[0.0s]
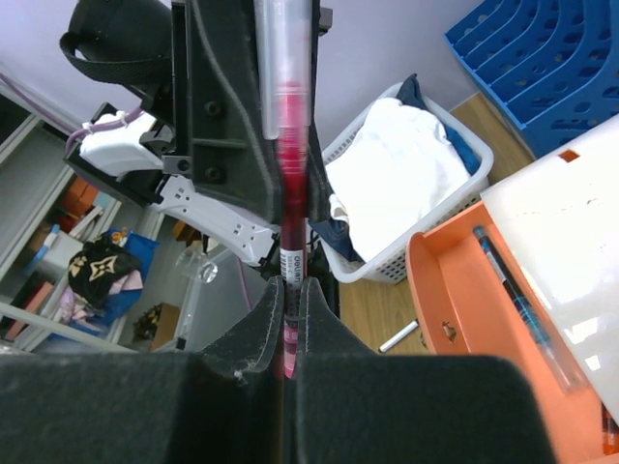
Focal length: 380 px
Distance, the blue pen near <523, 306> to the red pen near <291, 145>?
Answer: 21.9 centimetres.
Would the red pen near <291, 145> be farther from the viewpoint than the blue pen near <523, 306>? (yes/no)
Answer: No.
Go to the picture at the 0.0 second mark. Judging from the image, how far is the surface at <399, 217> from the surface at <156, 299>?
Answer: 223.6 centimetres.
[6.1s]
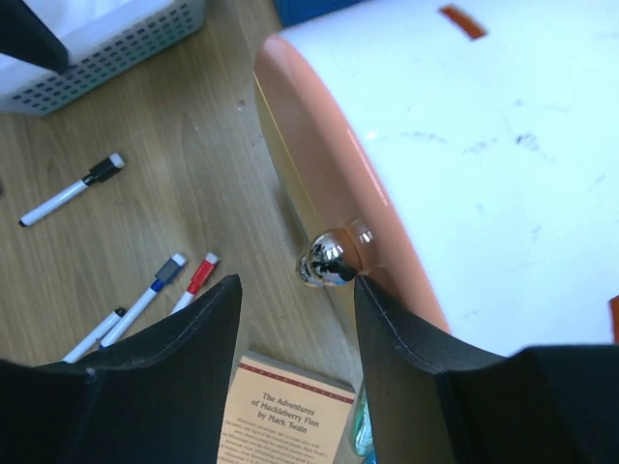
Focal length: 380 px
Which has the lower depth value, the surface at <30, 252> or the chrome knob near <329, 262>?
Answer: The chrome knob near <329, 262>.
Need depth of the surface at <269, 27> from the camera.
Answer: 38.7 centimetres.
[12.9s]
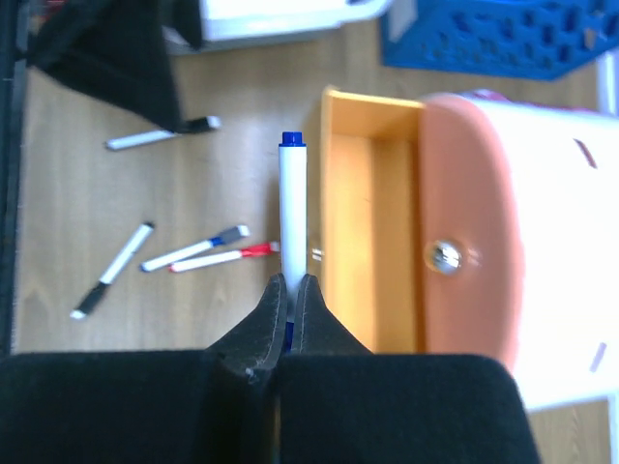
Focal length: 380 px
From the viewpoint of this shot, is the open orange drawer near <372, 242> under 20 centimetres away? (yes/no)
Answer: No.
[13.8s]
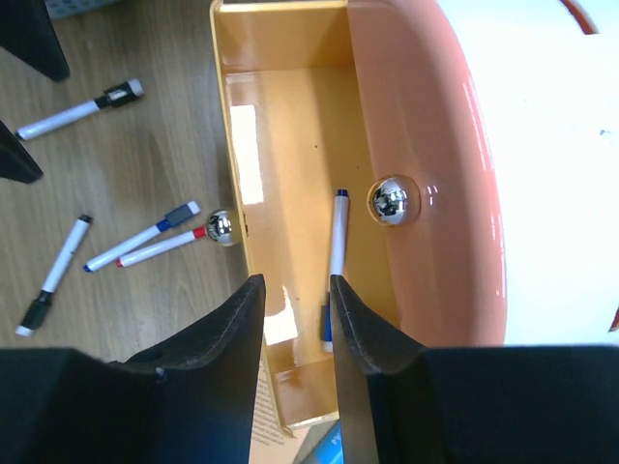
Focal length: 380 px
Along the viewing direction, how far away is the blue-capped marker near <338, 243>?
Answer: 26.4 centimetres.
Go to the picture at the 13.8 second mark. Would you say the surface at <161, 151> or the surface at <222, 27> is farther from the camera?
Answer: The surface at <161, 151>.
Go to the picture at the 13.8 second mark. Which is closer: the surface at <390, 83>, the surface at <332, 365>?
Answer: The surface at <390, 83>.
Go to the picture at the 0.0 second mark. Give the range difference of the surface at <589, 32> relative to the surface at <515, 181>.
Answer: 14.2 centimetres.
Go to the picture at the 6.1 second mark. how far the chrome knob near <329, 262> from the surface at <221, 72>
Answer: 31.2 centimetres.
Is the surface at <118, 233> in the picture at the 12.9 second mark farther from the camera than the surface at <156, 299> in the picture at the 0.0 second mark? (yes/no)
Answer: No.
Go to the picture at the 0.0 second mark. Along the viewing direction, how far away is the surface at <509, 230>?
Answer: 22.4 centimetres.
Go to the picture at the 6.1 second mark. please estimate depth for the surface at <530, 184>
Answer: 11.4 centimetres.
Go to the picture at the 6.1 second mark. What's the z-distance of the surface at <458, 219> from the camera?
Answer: 11.1 centimetres.
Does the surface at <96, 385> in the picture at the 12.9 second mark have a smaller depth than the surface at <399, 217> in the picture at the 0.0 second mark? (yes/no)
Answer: Yes.
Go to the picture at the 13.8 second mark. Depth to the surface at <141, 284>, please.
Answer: 34.3 centimetres.
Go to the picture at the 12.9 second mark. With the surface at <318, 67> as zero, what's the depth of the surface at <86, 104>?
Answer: -6.1 centimetres.
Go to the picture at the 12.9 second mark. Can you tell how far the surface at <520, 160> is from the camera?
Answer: 19.6 centimetres.
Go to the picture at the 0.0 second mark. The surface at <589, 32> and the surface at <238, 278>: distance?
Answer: 82.4 centimetres.
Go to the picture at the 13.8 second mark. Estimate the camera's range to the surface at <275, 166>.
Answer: 26.2 centimetres.
